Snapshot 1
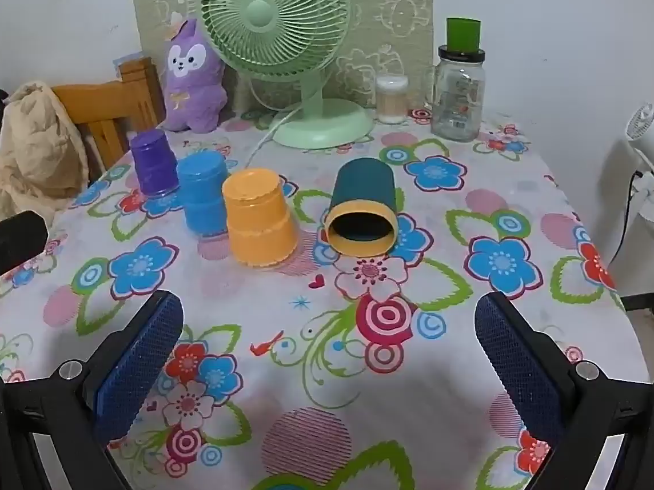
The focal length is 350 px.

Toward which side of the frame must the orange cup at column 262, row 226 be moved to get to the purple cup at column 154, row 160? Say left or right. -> Left.
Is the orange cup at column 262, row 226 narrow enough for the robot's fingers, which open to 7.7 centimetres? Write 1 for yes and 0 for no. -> 1
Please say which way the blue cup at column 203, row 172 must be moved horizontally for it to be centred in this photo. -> Right.
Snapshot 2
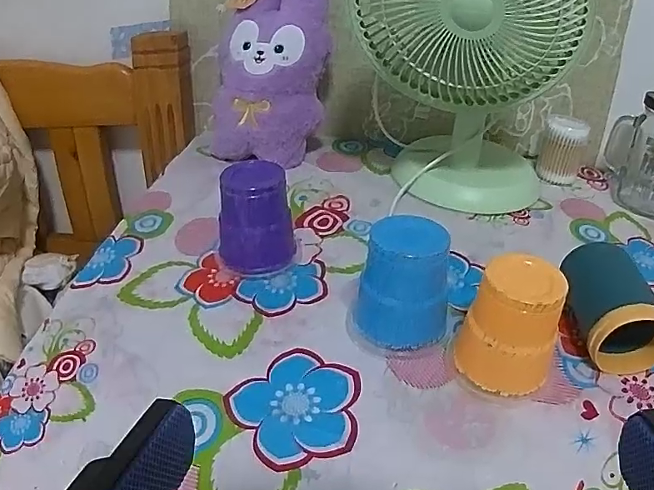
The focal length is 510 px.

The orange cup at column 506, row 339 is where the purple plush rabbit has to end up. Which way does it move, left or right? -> Right.
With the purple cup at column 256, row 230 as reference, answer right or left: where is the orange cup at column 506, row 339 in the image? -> Right.
